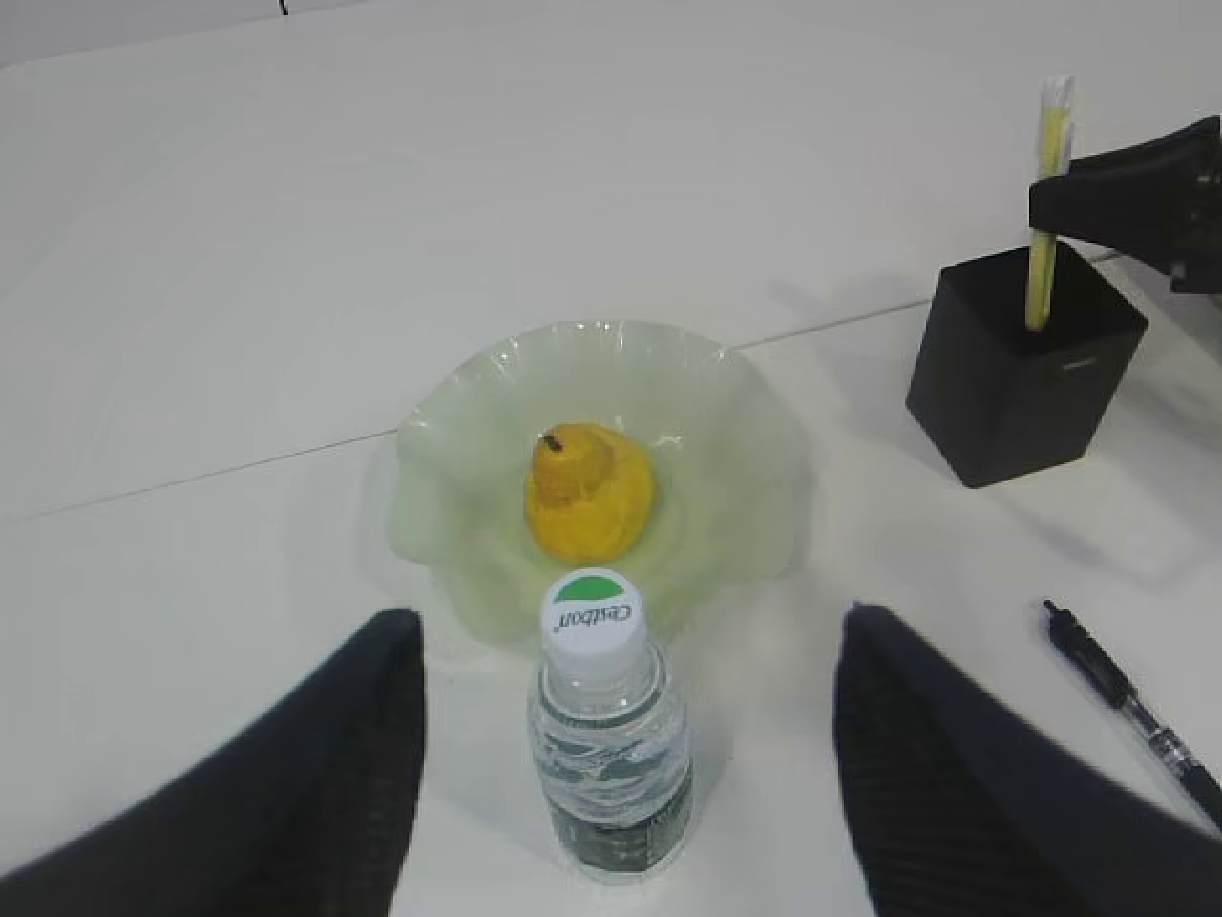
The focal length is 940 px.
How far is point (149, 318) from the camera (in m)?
0.666
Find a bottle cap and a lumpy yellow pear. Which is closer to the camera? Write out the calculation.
Bottle cap: pixel (596, 635), depth ≈ 27.7 cm
Lumpy yellow pear: pixel (592, 476), depth ≈ 45.5 cm
Depths: 27.7 < 45.5
Closer: bottle cap
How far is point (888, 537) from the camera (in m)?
0.506
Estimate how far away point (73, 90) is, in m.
0.894
